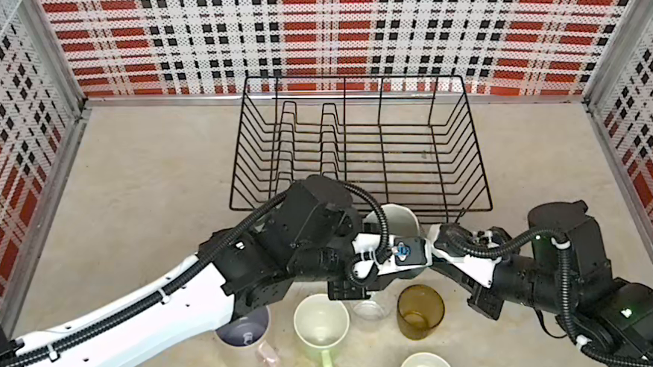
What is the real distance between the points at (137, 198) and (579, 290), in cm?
80.6
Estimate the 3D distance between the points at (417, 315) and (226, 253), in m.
0.477
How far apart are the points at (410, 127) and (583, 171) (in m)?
0.359
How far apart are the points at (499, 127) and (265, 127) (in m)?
0.509
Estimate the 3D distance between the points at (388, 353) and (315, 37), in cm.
65.0
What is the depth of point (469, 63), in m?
1.236
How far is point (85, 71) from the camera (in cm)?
122.4
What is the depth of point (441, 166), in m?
1.097
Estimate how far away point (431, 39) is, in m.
1.181
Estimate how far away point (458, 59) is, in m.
1.229
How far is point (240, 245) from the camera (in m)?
0.556
